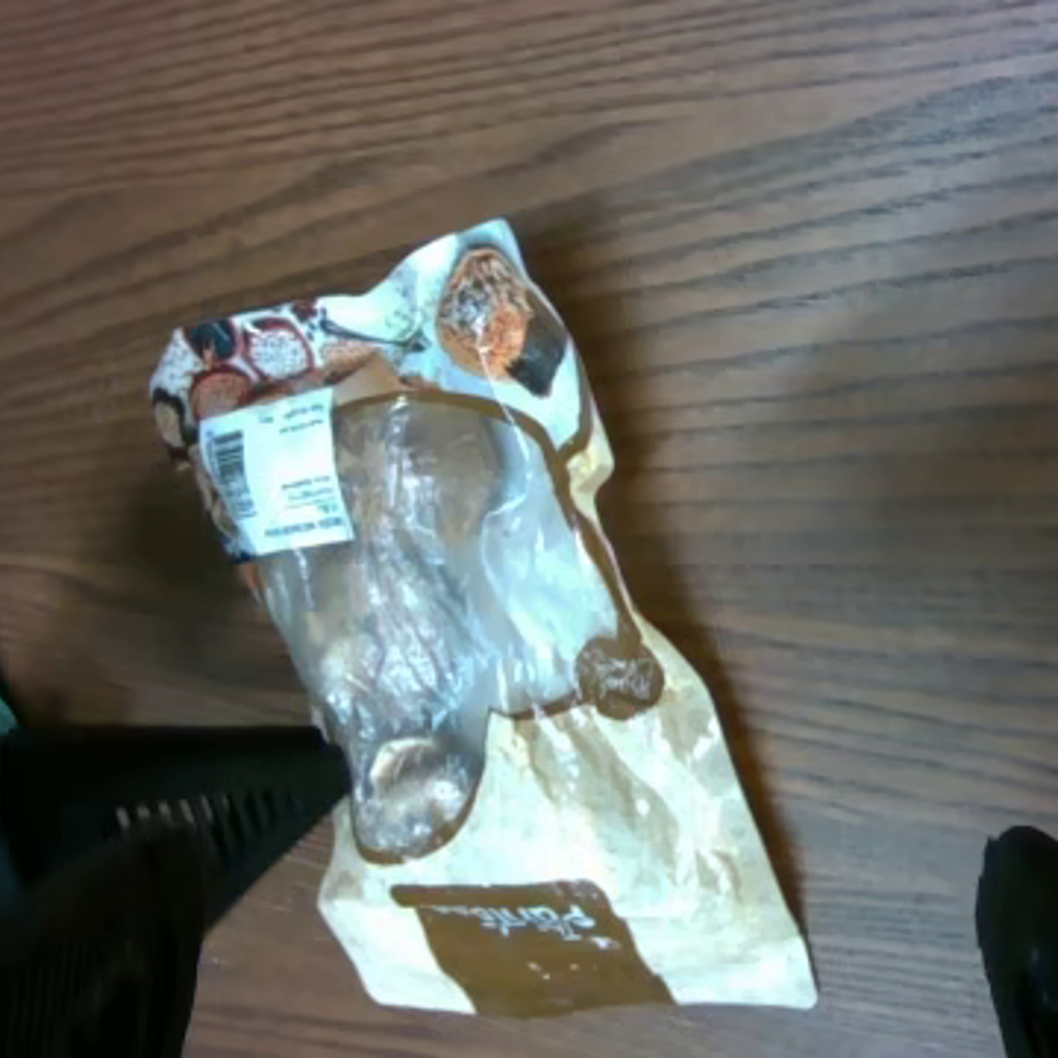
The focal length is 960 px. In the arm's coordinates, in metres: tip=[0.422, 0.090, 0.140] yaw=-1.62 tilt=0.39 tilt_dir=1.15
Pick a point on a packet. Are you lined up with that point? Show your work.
Packet: at (551, 883)
Going straight down, the gripper lands at: (837, 511)
Gap right in the image ~ -0.064 m
Gap up in the image ~ -0.103 m
Image right, in the arm's axes = (cos(yaw), sin(yaw)) = (cos(-1.62), sin(-1.62)) = (-0.049, -0.999)
Image up, in the arm's axes = (-sin(yaw), cos(yaw)) = (0.999, -0.049)
Move = gap right * image right + gap up * image up = -0.064 * (-0.049, -0.999) + (-0.103) * (0.999, -0.049) = (-0.100, 0.069) m
Target = tip + move = (0.422, 0.090) + (-0.100, 0.069) = (0.322, 0.159) m
Distance to move = sqrt((-0.100)**2 + 0.069**2) = 0.121 m
Lined up (within 0.02 m)? 0.121 >= 0.02, so no
